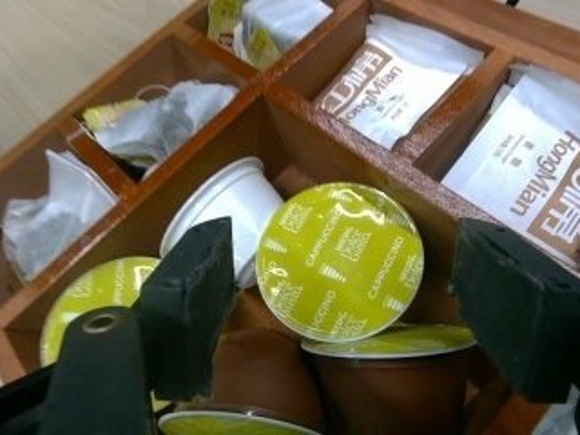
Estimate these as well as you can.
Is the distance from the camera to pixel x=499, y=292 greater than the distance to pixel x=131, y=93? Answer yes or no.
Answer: No.
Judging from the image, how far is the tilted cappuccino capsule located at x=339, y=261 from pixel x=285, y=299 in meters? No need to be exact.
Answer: 0.02m.
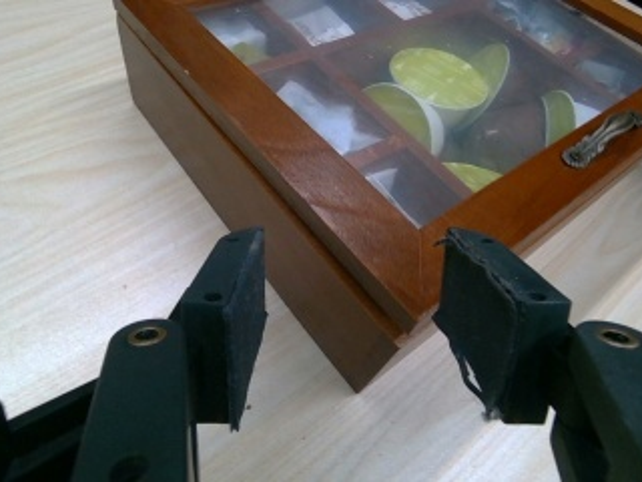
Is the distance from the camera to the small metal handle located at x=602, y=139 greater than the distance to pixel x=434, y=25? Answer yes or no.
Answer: No.
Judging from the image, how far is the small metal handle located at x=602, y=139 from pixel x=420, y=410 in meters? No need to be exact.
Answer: 0.13m.
